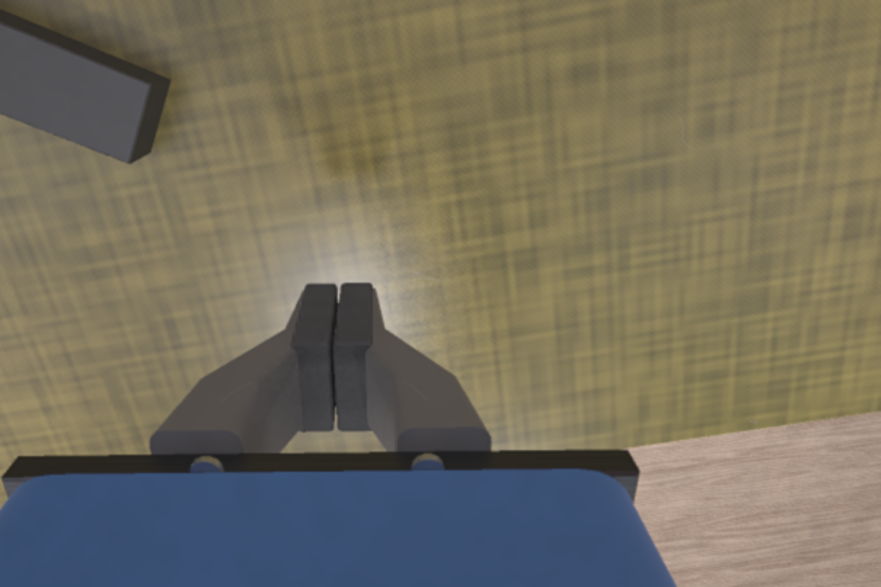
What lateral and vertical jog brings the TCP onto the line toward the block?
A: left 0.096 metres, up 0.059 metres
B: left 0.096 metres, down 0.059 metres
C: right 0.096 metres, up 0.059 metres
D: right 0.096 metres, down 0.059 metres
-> A
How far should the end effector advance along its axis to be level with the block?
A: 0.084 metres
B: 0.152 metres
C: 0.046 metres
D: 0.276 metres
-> C
